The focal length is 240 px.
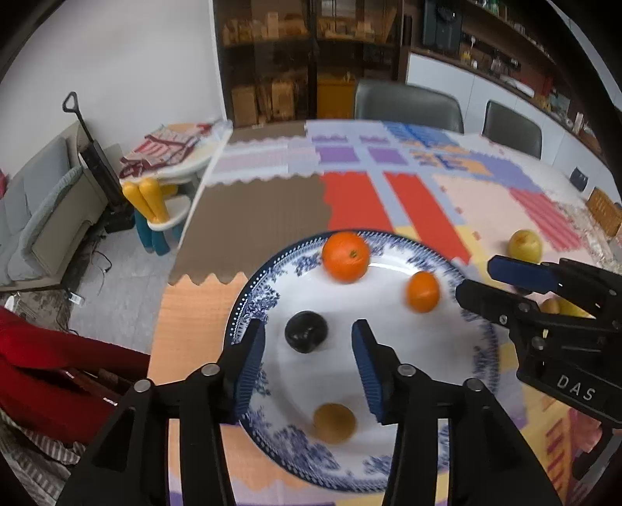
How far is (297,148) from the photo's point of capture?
375 millimetres

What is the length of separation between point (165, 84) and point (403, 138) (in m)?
1.41

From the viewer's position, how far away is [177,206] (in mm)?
1047

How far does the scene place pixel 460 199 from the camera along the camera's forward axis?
292mm

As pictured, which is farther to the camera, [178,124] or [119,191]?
[119,191]

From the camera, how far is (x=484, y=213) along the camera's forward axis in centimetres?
27.3

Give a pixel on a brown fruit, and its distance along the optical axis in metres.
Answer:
(334,422), 0.115 metres

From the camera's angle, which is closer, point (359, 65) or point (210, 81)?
point (359, 65)

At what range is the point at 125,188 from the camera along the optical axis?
2.639 feet

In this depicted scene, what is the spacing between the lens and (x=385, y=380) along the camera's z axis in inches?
2.86

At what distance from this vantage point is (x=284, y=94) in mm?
972

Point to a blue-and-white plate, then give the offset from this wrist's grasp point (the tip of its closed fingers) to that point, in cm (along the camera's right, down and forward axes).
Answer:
[386, 454], offset (5.0, 8.6, -2.0)

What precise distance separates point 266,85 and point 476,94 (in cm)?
108.6

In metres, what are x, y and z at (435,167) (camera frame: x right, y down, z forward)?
(0.222, -0.169, 0.349)

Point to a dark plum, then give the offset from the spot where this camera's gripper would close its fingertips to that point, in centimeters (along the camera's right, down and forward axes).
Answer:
[305,331], offset (-0.1, 0.8, 2.0)

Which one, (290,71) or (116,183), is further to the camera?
(116,183)

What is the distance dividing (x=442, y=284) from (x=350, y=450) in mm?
157

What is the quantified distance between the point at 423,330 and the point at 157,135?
4.936 ft

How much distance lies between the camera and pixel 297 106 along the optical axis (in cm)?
103.1

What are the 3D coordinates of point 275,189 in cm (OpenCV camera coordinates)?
(-4.3, -9.8, 29.7)

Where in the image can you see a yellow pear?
(525, 246)
